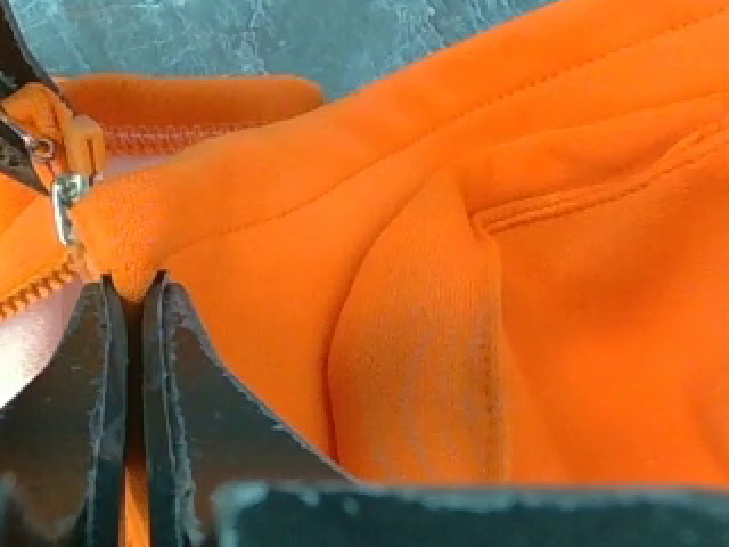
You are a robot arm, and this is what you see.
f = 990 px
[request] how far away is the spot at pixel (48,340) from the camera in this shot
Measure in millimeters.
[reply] 164mm.
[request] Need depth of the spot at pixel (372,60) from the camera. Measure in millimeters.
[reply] 277mm.
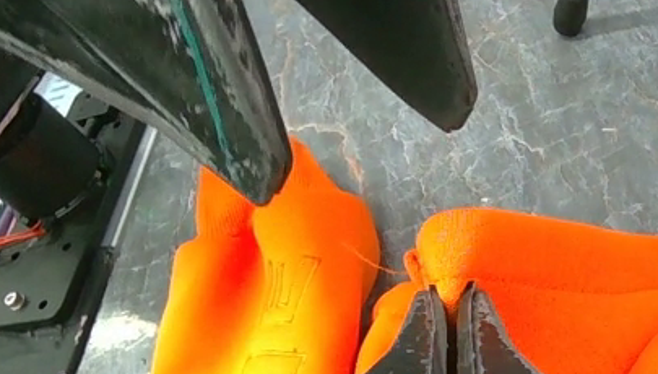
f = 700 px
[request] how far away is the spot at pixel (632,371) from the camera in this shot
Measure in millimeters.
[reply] 208mm.
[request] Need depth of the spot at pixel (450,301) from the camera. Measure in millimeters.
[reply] 139mm.
